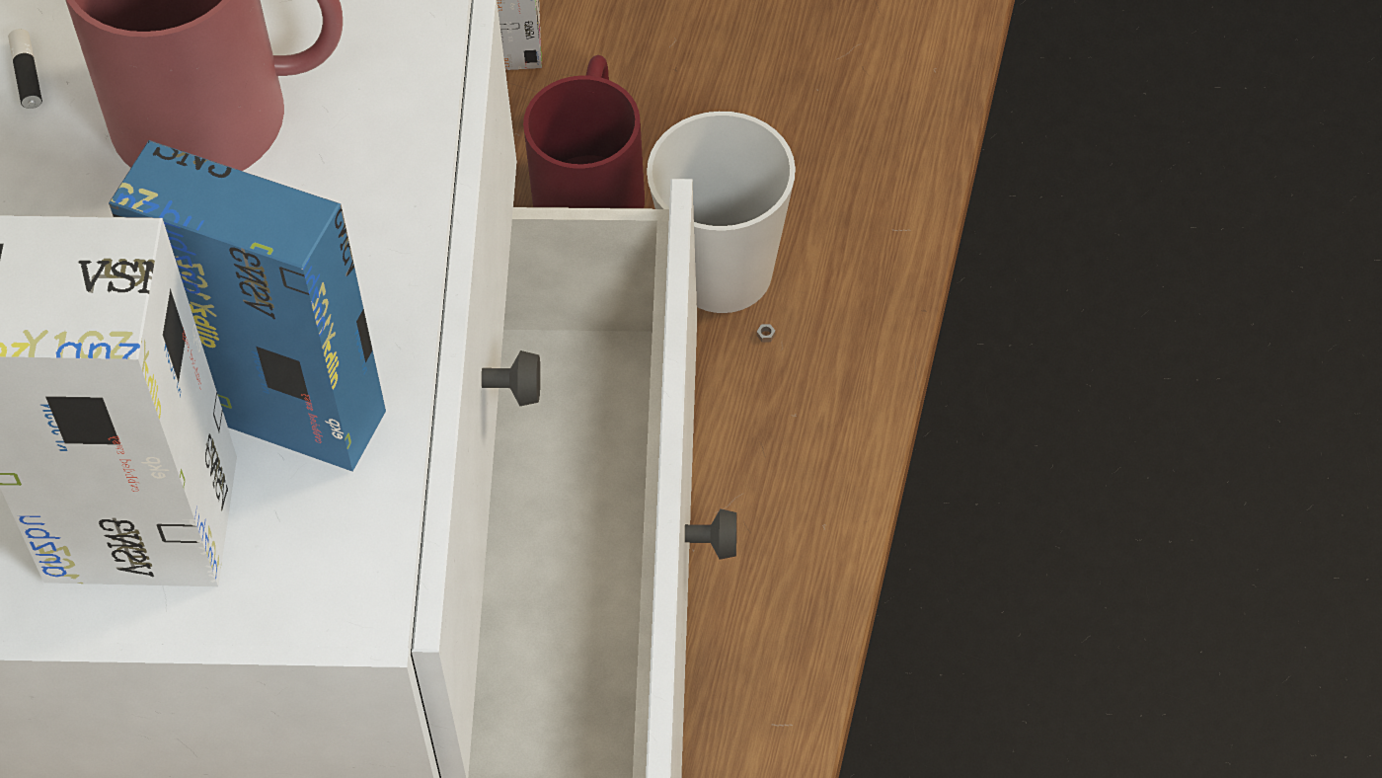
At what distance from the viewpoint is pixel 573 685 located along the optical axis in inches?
60.09

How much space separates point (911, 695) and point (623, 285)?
0.93 metres

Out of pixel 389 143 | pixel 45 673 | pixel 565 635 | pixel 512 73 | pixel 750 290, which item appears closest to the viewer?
pixel 45 673

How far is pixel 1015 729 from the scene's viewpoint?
7.949ft

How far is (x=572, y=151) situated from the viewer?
172.5 cm

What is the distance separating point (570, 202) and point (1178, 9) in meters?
1.35

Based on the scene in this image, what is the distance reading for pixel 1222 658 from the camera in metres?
2.46

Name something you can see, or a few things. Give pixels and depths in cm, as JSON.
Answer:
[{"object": "box", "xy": [108, 406], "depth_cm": 108.8}]

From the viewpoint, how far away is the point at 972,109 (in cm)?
174.9

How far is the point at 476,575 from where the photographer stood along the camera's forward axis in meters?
1.35

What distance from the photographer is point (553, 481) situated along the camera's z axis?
1.60 metres

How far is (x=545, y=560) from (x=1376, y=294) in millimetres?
1332

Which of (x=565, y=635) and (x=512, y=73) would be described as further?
(x=512, y=73)

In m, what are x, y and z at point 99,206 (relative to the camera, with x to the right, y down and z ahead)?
(-0.285, -0.088, 1.327)

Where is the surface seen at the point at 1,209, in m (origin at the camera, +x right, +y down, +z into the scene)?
(-0.332, -0.086, 1.327)

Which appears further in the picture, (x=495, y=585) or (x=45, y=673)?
(x=495, y=585)

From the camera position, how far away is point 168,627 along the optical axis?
1.21 metres

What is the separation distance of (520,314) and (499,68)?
240 mm
